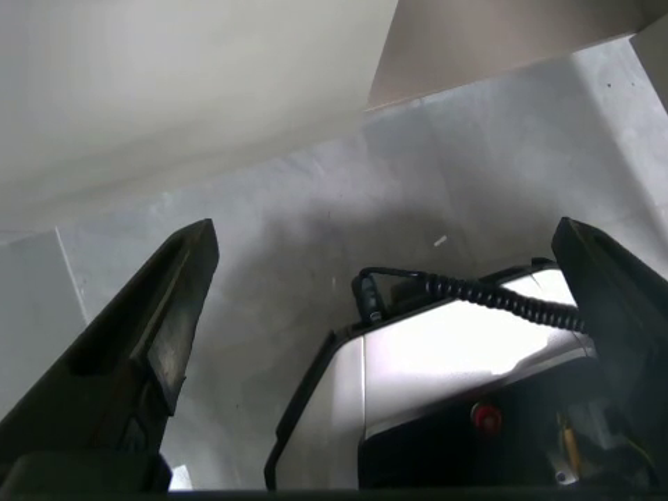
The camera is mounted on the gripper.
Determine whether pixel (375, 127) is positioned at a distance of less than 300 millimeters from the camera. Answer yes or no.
no

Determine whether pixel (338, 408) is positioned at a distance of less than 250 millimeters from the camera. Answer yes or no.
no

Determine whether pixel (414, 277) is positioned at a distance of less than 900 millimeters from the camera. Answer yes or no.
yes

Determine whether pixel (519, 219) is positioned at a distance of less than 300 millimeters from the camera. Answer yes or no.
no

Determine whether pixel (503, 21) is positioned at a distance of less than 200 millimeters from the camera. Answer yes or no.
no

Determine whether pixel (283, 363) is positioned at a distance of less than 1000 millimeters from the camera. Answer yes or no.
yes

